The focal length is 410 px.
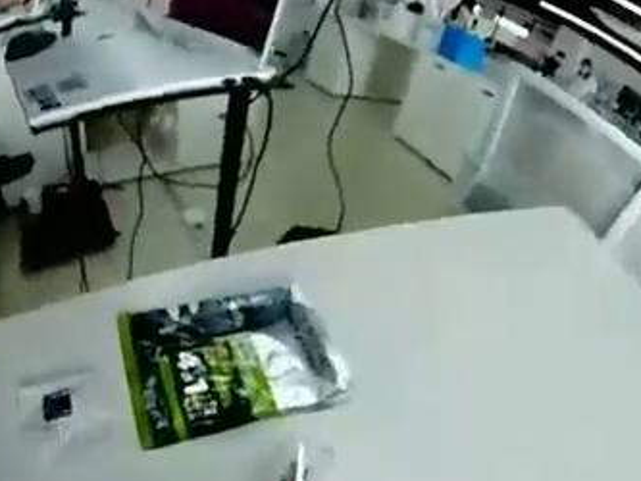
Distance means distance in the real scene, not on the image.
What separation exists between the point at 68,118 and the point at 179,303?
7.82 inches

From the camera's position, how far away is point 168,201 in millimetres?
1635

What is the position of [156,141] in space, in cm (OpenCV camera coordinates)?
(-74.7, -50.7, 180.3)

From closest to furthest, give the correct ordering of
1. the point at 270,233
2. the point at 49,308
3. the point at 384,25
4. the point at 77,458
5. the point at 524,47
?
the point at 77,458 < the point at 49,308 < the point at 270,233 < the point at 384,25 < the point at 524,47

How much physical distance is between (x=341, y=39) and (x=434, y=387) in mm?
3297

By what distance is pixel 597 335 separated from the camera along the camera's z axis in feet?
1.516

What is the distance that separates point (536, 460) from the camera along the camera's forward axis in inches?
10.98

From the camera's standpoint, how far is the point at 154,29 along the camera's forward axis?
0.534m

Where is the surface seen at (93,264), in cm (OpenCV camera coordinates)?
(-77.2, 5.2, 124.6)

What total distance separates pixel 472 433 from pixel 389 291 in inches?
6.16

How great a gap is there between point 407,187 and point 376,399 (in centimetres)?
218.5

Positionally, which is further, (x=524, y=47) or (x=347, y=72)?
(x=524, y=47)

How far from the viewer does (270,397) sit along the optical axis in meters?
0.262

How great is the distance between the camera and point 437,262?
1.495 feet

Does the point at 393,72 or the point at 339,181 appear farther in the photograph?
the point at 393,72

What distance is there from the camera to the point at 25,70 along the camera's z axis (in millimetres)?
380

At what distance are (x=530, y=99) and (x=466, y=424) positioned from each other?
0.846 metres

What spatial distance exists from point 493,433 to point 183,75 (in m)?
0.442

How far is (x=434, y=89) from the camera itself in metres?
2.586

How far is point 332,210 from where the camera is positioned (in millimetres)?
1927

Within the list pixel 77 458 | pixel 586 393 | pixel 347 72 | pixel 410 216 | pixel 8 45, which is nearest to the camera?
pixel 77 458

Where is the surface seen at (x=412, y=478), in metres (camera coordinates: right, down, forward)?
(0.070, 0.158, 0.241)

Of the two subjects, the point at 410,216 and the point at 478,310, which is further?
the point at 410,216
